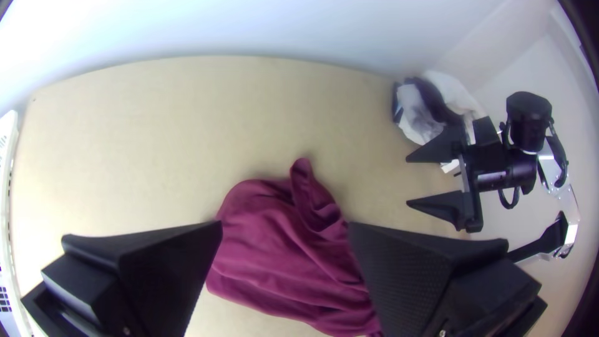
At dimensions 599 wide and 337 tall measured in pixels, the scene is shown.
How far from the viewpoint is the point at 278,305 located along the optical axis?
0.247 metres

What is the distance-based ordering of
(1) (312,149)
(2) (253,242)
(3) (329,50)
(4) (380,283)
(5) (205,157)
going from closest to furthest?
(4) (380,283), (2) (253,242), (5) (205,157), (1) (312,149), (3) (329,50)

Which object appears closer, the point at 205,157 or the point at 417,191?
the point at 205,157

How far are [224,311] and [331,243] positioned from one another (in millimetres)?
178

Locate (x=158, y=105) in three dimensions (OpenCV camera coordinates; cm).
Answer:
(-21.4, -11.4, 30.8)

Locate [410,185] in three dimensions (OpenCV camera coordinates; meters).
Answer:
(0.319, 0.033, 0.477)

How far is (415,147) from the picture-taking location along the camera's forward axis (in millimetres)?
553

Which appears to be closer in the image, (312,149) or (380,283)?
(380,283)

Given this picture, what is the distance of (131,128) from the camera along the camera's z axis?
0.910 ft

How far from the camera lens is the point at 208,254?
0.300 feet

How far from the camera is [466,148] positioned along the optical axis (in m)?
0.204

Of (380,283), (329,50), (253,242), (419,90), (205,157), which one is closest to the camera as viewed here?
(380,283)

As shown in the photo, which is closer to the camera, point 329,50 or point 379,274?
point 379,274

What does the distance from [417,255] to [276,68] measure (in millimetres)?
474

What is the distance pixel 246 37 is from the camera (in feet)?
1.541

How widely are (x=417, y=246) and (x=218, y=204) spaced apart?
27.5cm

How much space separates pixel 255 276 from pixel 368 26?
0.703 metres

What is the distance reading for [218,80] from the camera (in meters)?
0.373

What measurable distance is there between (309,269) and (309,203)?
0.101 metres

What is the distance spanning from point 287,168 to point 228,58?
0.272m

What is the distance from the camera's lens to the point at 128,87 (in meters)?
0.296

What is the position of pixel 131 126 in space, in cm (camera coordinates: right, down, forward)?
(-24.6, -7.5, 27.9)

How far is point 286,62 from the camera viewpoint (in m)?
0.467
